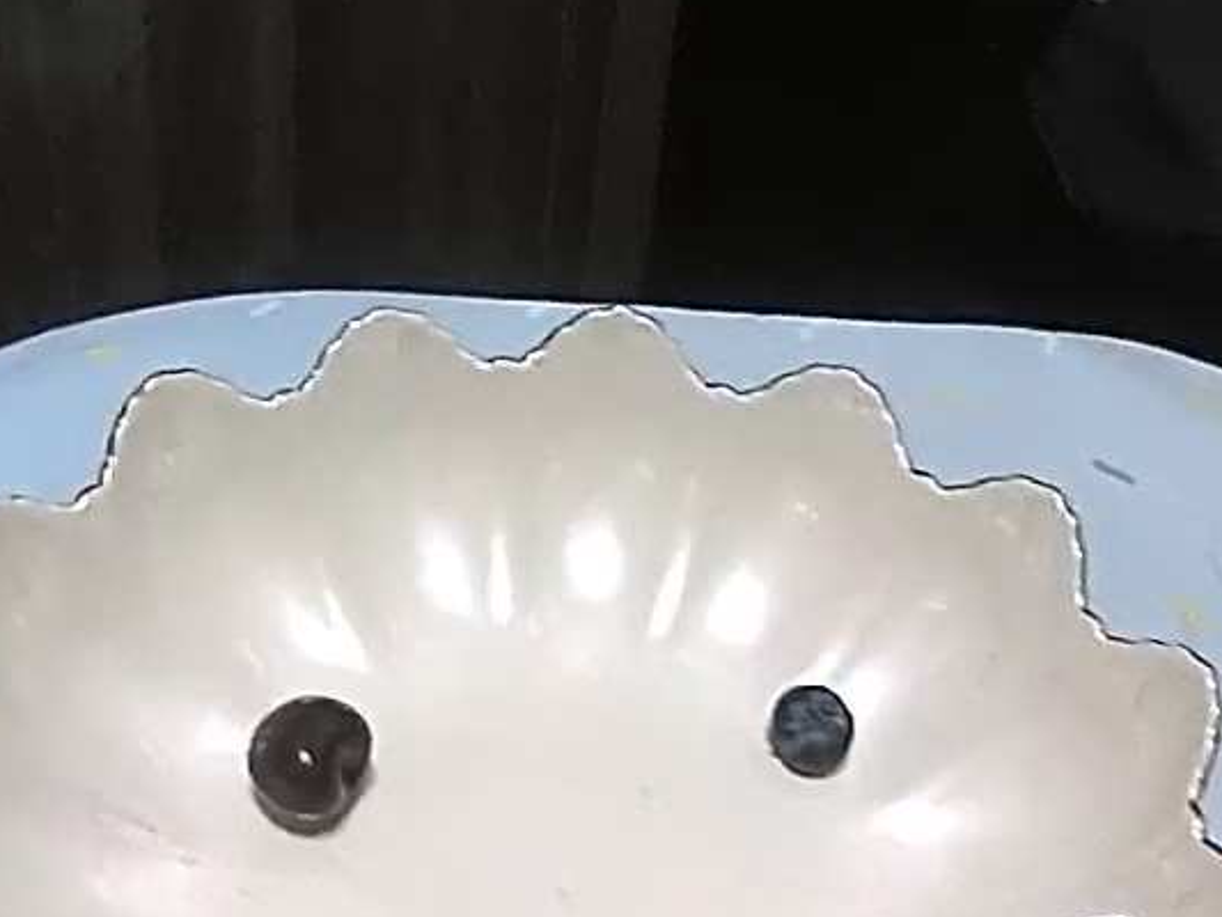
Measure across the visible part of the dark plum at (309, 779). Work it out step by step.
Physical size ≈ 3.2 cm
Opposite edges: (309, 695), (309, 835)
Size in the image = 835 − 695 = 140 px
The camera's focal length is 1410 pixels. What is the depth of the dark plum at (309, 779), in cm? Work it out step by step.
Depth = focal length × physical size / size in the image = 1410 × 3.2 / 140 = 32.2 cm
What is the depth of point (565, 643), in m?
0.36
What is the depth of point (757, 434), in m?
0.36
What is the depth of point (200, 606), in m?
0.33
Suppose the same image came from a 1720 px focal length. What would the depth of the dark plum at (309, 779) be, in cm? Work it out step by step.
Depth = focal length × physical size / size in the image = 1720 × 3.2 / 140 = 39.3 cm
